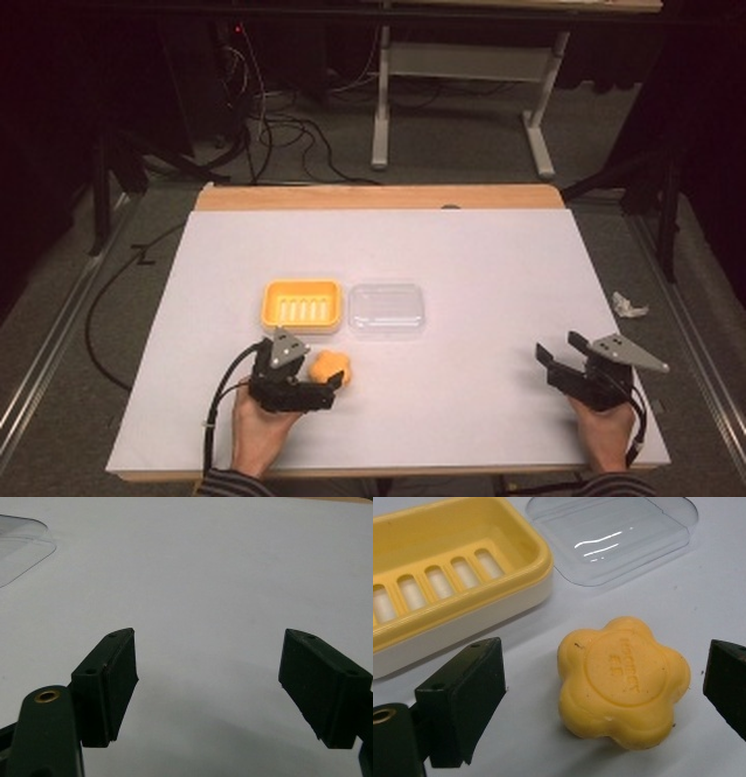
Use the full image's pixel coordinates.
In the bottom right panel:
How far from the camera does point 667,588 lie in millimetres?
183

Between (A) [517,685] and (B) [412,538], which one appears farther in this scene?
(B) [412,538]

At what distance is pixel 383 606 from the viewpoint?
163mm

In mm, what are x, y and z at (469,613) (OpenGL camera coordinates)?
(-46, 12, -134)

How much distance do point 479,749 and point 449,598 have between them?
0.07 m

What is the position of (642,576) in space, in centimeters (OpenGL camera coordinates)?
(6.4, 4.6, -18.9)

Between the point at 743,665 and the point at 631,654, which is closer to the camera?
the point at 743,665

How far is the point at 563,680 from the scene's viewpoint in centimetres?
12.0

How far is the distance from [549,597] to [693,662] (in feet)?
0.34

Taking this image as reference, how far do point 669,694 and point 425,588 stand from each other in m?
0.16

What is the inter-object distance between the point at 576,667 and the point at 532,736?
4.5cm

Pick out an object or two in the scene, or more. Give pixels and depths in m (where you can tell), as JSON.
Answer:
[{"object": "yellow soap dish", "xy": [425, 585], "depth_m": 0.170}, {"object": "clear plastic lid", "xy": [614, 534]}, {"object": "yellow flower-shaped soap bar", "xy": [624, 681], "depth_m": 0.105}]

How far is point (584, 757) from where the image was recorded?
0.400 feet

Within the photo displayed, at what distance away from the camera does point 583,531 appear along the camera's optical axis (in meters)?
0.22

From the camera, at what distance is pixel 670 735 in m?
0.13

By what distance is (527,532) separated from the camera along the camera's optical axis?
15.8 centimetres

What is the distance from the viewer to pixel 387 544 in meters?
0.17

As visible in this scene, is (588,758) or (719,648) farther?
(588,758)
